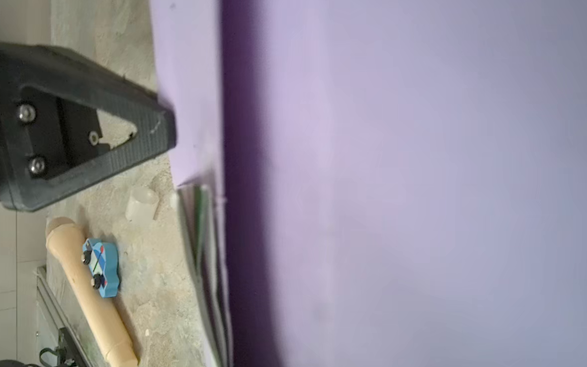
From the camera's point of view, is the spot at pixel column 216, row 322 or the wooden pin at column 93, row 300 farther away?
I'd go with the wooden pin at column 93, row 300.
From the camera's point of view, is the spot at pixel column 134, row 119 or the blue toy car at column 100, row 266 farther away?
I'd go with the blue toy car at column 100, row 266.
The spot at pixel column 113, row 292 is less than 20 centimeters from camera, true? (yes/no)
No
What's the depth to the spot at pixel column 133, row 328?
Maybe 32.0 centimeters.
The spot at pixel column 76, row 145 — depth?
Estimated at 14.9 centimeters.
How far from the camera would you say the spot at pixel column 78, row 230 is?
I'd estimate 39.7 centimeters.
